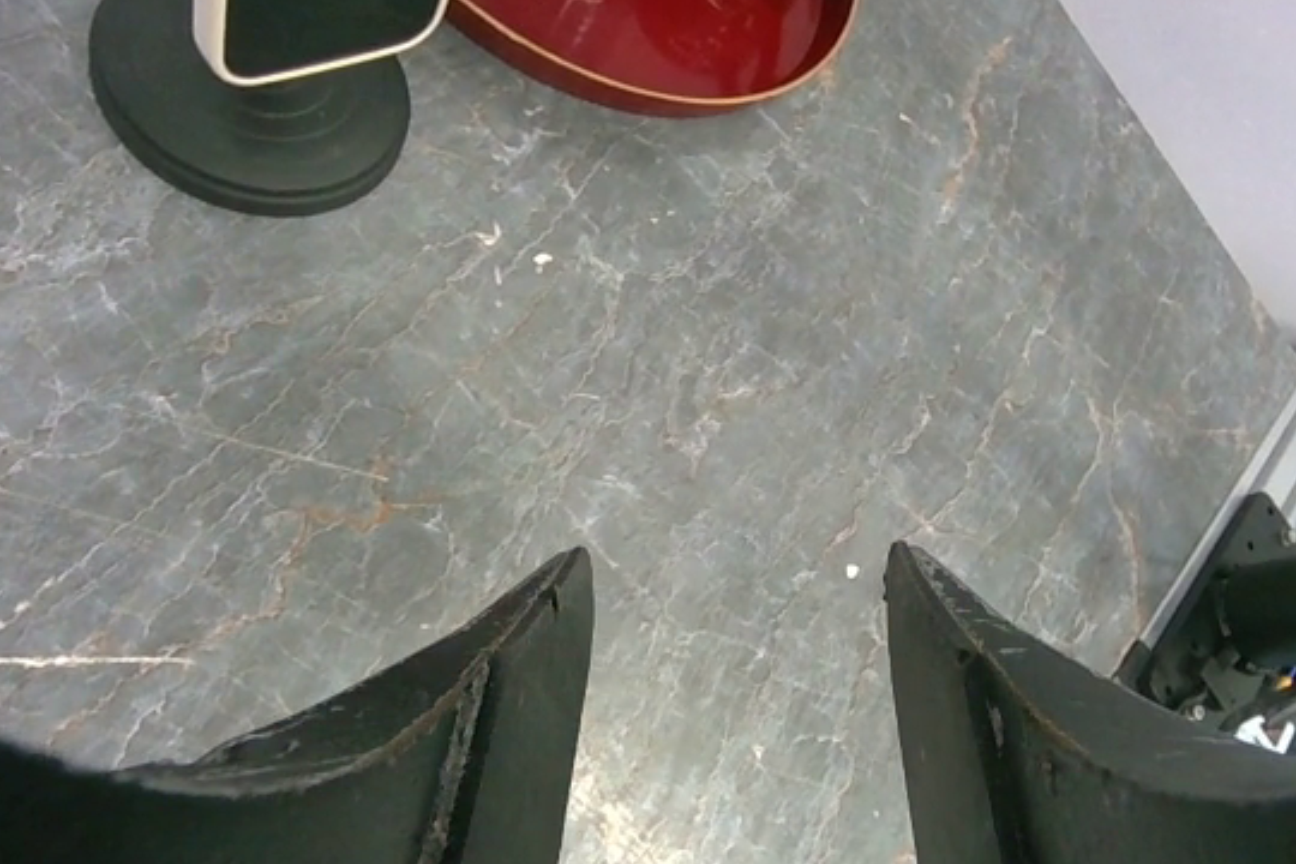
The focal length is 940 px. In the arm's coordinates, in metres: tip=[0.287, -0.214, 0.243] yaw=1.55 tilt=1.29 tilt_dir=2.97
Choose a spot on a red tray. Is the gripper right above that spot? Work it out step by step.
Red tray: at (668, 27)
Going straight down, the gripper lands at: (441, 707)
Error right in the image ≈ 0.073 m
Error up in the image ≈ 0.347 m
Image right, in the arm's axes = (cos(yaw), sin(yaw)) = (cos(1.55), sin(1.55)) = (0.021, 1.000)
Image up, in the arm's axes = (-sin(yaw), cos(yaw)) = (-1.000, 0.021)
Move = error right × image right + error up × image up = 0.073 × (0.021, 1.000) + 0.347 × (-1.000, 0.021) = (-0.345, 0.080) m
Goal = tip + move = (0.287, -0.214) + (-0.345, 0.080) = (-0.058, -0.134) m
Length of the move = √((-0.345)² + 0.080²) = 0.354 m
Lined up (within 0.02 m)? 0.354 ≥ 0.02, so no
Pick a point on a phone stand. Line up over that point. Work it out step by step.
Phone stand: at (306, 145)
Going straight down, the gripper lands at: (441, 707)
Error right in the image ≈ -0.080 m
Error up in the image ≈ 0.203 m
Image right, in the arm's axes = (cos(yaw), sin(yaw)) = (cos(1.55), sin(1.55)) = (0.021, 1.000)
Image up, in the arm's axes = (-sin(yaw), cos(yaw)) = (-1.000, 0.021)
Move = error right × image right + error up × image up = -0.080 × (0.021, 1.000) + 0.203 × (-1.000, 0.021) = (-0.205, -0.076) m
Goal = tip + move = (0.287, -0.214) + (-0.205, -0.076) = (0.082, -0.290) m
Length of the move = √((-0.205)² + (-0.076)²) = 0.219 m
Lined up already (within 0.02 m)? 0.219 ≥ 0.02, so no
